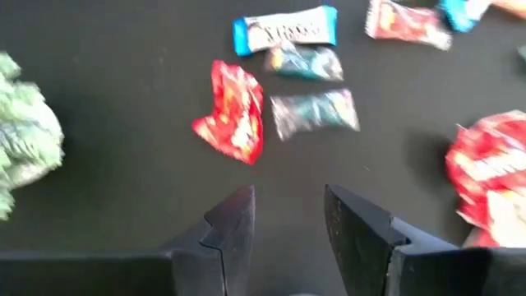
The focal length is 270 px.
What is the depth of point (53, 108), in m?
0.268
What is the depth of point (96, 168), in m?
0.264
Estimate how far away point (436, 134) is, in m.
0.242
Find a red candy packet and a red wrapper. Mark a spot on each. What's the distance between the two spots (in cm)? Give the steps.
Red candy packet: at (486, 154), depth ≈ 22.2 cm
Red wrapper: at (228, 128), depth ≈ 24.2 cm
Gap in the image plane ≈ 22.2 cm
Depth gap = 24.2 - 22.2 = 2.0 cm
Straight-line distance = sqrt(gap in the image plane^2 + depth gap^2) = sqrt(22.2^2 + 2.0^2) = 22.3 cm
